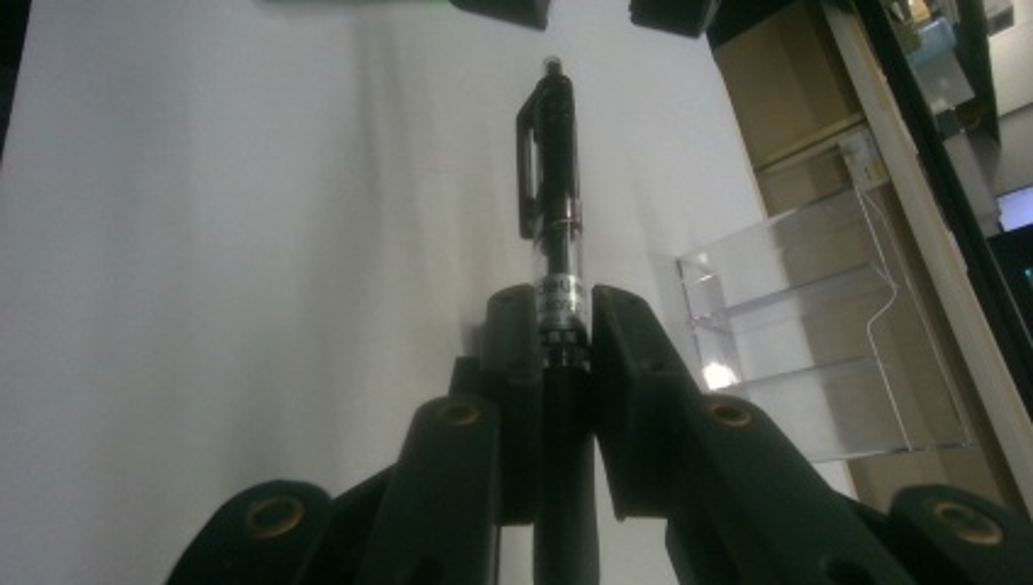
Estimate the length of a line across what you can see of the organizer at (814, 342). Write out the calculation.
Physical span ~ 12.2 cm
Edges: (762, 224), (855, 455)
Span in the image = sqrt((855 - 762)**2 + (455 - 224)**2) = 249 px
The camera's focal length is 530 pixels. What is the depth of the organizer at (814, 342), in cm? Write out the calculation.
Distance from the camera = focal length * physical span / span in the image = 530 * 12.2 / 249 = 26.0 cm
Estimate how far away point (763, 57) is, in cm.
173.3
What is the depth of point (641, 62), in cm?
38.5
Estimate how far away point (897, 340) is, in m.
0.283
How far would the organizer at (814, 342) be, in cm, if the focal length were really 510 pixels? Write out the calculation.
Distance from the camera = focal length * physical span / span in the image = 510 * 12.2 / 249 = 25.0 cm
